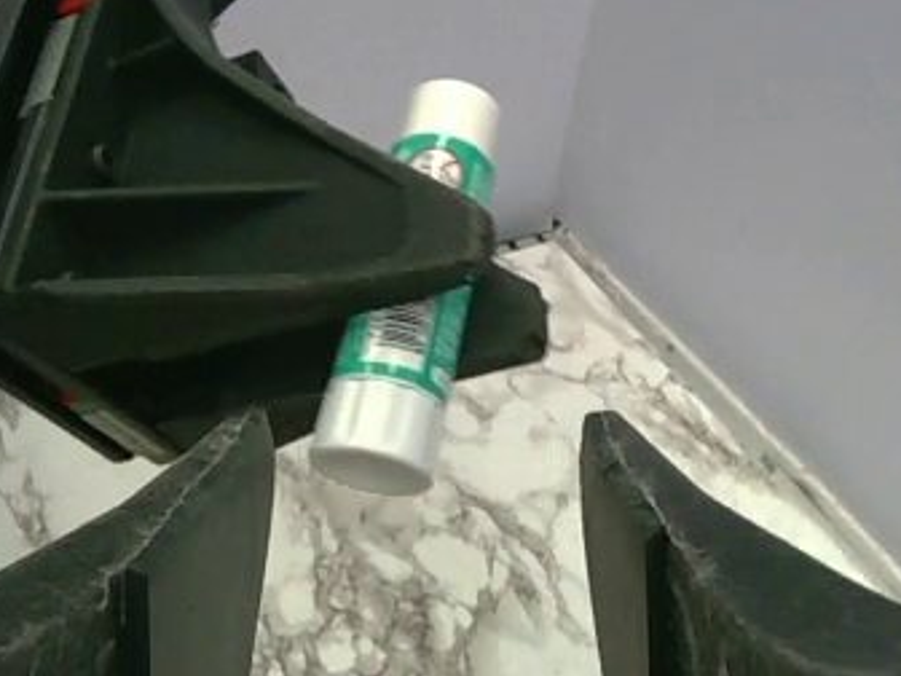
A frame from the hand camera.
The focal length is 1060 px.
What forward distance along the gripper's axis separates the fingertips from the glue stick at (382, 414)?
Close to 8 millimeters.
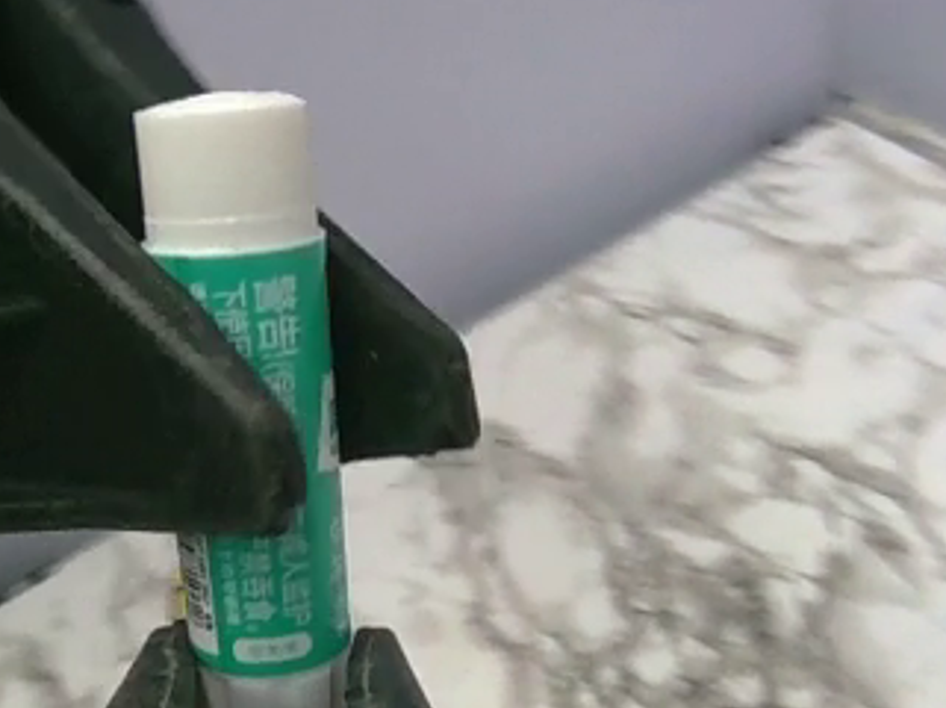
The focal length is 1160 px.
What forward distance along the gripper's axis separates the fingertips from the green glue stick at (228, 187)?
Close to 15 millimeters.
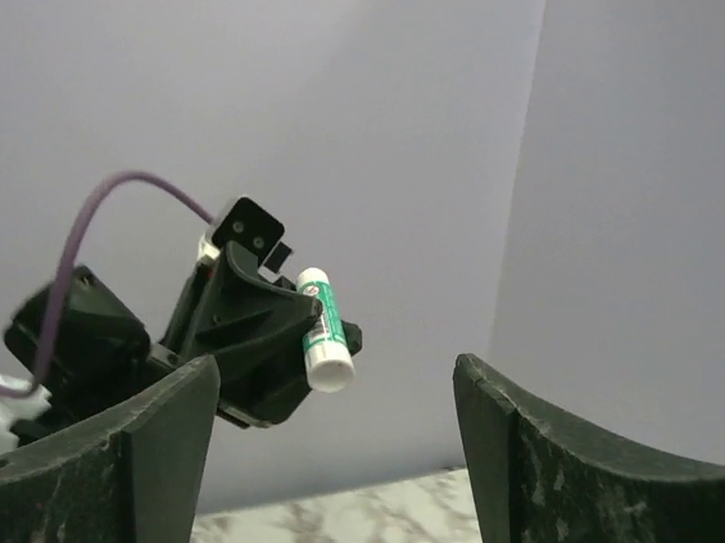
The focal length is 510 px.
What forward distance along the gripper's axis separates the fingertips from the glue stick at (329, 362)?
Close to 34 millimeters.
